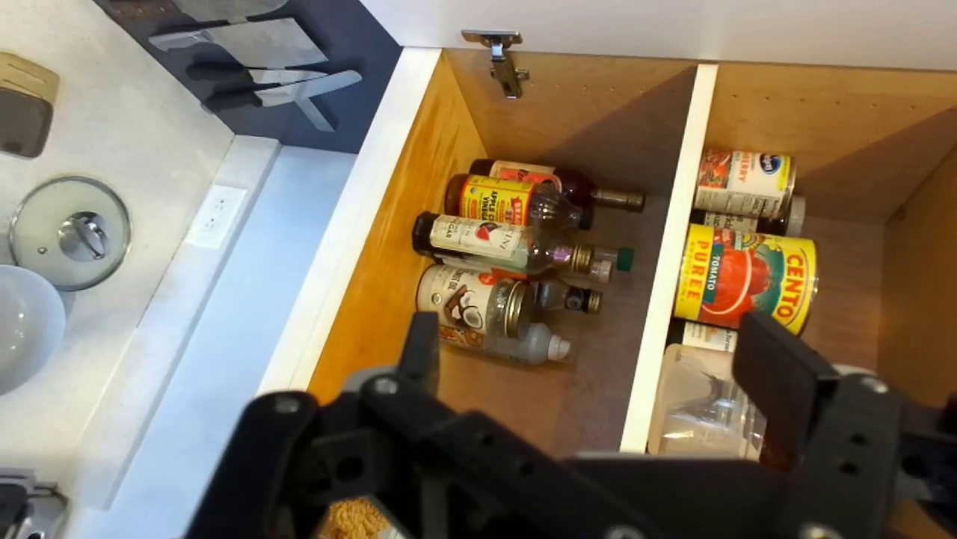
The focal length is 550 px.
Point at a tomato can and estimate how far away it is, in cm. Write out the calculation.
Location: (745, 178)
Opposite edges: (741, 215), (750, 152)
Size in pixels = √((750 − 741)² + (215 − 152)²) = 64 px
True size ≈ 7.2 cm
Distance = focal length × true size / size in pixels = 550 × 7.2 / 64 = 61.9 cm
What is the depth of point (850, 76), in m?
0.515
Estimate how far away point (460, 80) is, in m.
0.683
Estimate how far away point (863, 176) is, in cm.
63.6
